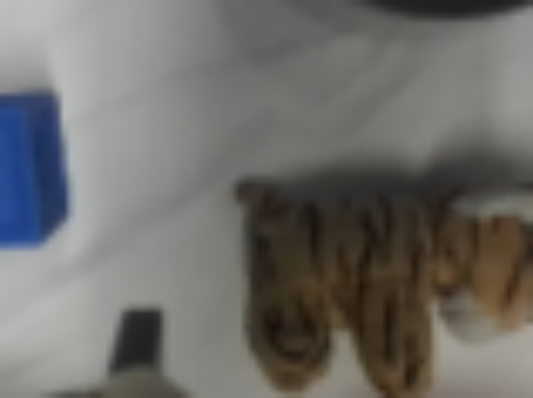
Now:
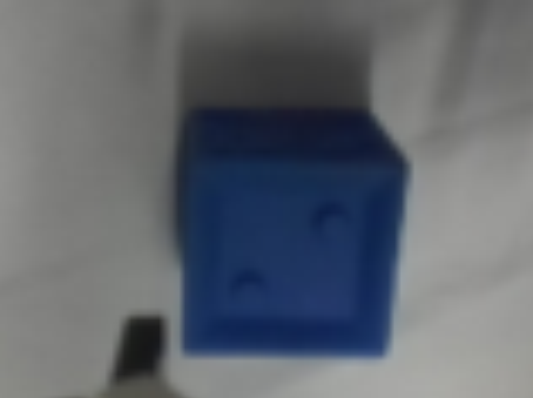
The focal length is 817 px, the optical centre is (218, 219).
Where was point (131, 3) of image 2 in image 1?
out of view
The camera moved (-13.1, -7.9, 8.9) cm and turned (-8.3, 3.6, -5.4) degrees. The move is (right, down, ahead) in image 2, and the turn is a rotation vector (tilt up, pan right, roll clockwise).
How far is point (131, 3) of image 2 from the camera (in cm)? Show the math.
Match in image 1: out of view, so can't triangulate
Depth by eye ≈ 23.3 cm
